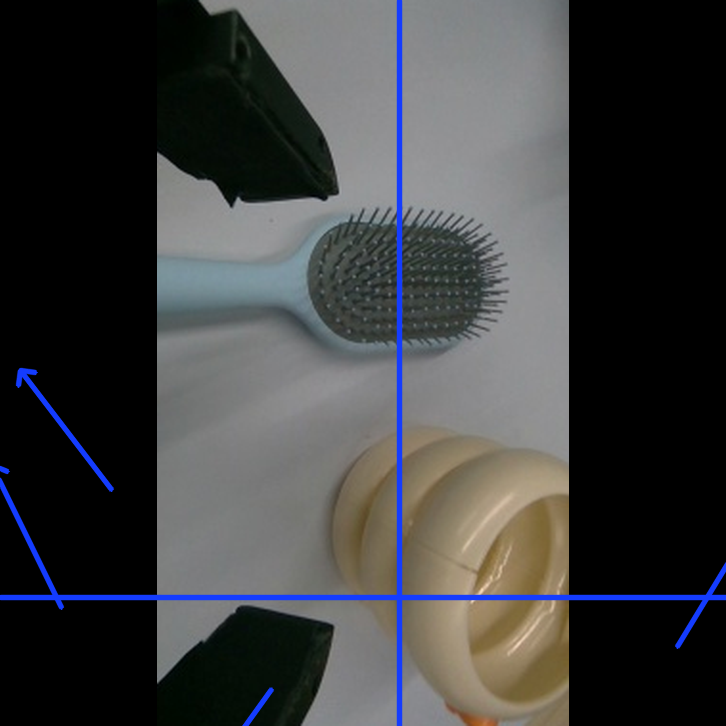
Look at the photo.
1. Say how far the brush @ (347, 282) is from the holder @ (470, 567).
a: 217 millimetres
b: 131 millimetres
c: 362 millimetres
b
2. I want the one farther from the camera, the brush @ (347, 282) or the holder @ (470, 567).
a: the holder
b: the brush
b
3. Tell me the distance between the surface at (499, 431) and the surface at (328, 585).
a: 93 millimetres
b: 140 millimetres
b
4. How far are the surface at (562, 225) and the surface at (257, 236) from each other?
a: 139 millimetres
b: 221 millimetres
b
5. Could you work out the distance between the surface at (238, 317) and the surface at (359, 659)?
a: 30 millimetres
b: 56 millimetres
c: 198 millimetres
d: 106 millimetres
c
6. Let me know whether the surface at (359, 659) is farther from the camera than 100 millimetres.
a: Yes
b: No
a
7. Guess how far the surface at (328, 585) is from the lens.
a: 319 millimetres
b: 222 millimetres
b
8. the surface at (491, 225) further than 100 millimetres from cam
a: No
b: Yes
b
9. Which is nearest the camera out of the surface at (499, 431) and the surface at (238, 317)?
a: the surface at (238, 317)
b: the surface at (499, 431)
a
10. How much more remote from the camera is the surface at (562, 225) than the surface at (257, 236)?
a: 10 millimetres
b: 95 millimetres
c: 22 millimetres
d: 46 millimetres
b
